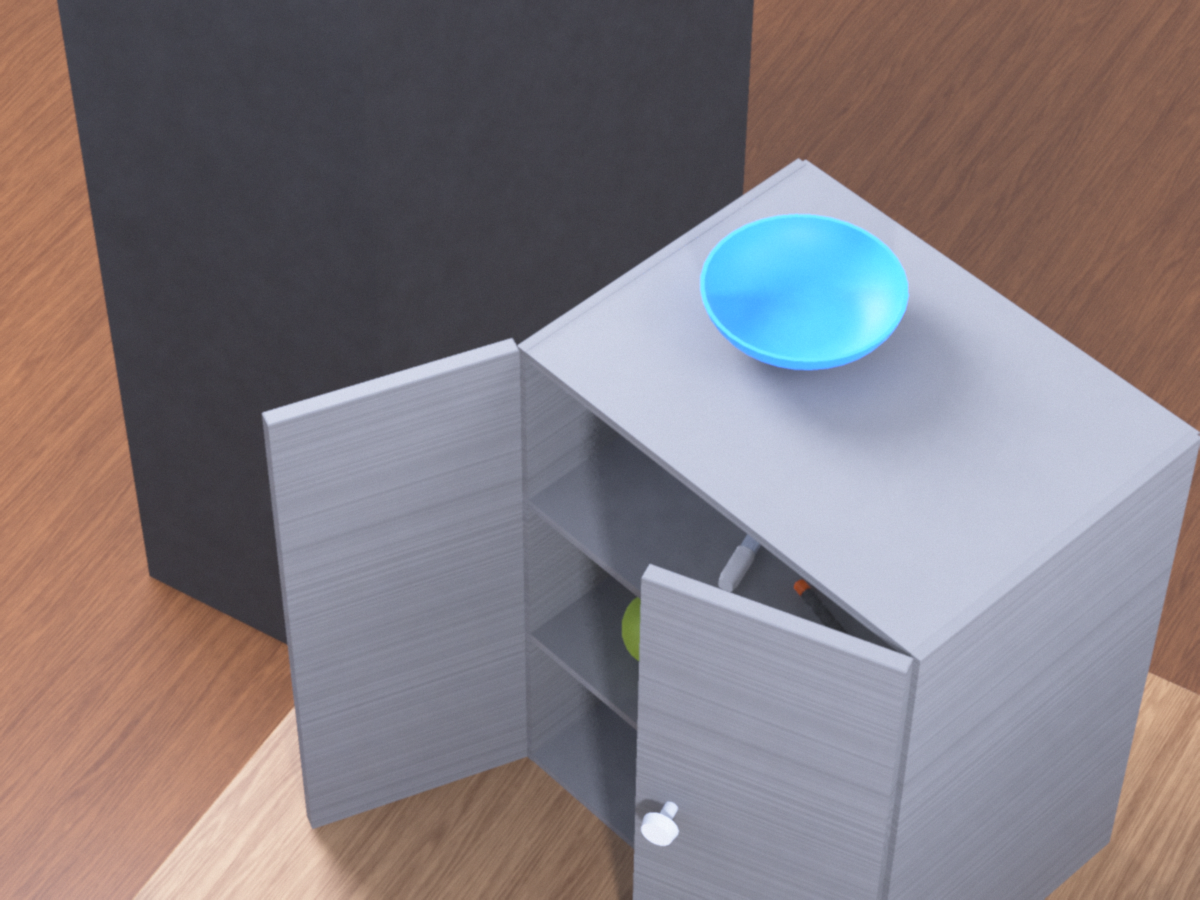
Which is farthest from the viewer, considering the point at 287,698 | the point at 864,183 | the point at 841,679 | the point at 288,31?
the point at 864,183

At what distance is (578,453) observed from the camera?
7.779 feet

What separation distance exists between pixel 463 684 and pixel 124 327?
3.748ft

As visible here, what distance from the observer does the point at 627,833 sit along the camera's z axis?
8.357 ft

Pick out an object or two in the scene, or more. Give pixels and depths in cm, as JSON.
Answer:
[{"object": "bowl", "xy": [804, 291], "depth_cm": 227.2}]

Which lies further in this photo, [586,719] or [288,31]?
[288,31]

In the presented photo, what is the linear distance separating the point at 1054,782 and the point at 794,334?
42.1 cm

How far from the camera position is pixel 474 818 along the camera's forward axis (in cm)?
256.7

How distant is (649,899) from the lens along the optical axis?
2374 mm

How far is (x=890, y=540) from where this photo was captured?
211.7cm

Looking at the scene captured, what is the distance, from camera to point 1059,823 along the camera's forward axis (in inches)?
95.92

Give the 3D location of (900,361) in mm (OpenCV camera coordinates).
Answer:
(218, -64, 2231)

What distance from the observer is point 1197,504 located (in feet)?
12.953

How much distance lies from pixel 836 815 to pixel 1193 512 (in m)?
1.857

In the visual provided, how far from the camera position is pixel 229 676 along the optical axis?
12.308 ft

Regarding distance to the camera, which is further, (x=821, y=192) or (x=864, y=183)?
(x=864, y=183)

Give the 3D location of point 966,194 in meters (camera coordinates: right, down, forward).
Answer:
(0.517, -0.360, 4.333)

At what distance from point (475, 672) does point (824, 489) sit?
1.498ft
